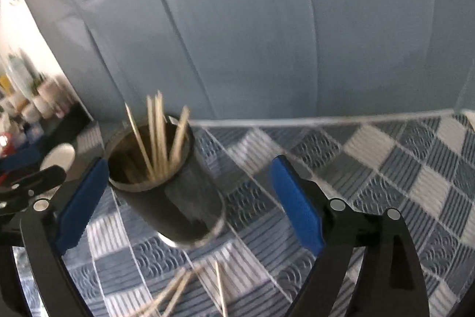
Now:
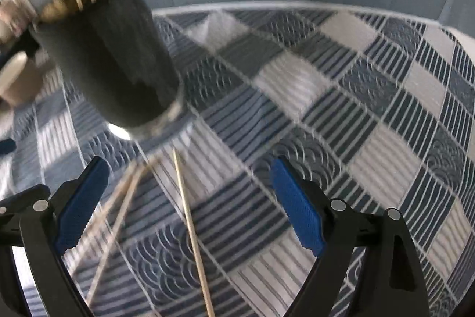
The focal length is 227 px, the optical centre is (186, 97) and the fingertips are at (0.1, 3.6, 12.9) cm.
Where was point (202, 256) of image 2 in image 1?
out of view
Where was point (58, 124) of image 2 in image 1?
[108, 221]
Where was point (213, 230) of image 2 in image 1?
out of view
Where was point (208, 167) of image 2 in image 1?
[241, 275]
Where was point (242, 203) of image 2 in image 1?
[265, 301]
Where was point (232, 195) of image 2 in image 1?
[258, 295]
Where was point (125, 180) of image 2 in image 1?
[176, 280]
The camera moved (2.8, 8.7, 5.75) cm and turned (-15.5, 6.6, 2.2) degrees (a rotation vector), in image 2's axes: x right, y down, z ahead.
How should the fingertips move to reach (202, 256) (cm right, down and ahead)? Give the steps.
In image 1: out of view, so can't triangulate
Depth ≈ 16.1 cm
Right of the camera ≈ 1.4 cm
Down from the camera ≈ 13.8 cm
From the fingertips = (right, down, depth) - fingertips = (1.4, 13.8, 16.1) - (0.1, 3.6, 12.9) = (1.3, 10.2, 3.2) cm
Is that point where the fingertips would close? no
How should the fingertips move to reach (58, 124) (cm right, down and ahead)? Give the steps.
In image 1: (108, 221)
Lens distortion: too large to triangulate
Depth ≈ 31.0 cm
Right of the camera ≈ -20.0 cm
Down from the camera ≈ 4.2 cm
From the fingertips = (right, down, depth) - fingertips = (-20.0, 4.2, 31.0) - (0.1, 3.6, 12.9) = (-20.1, 0.6, 18.1) cm
Is that point where the fingertips would close? no
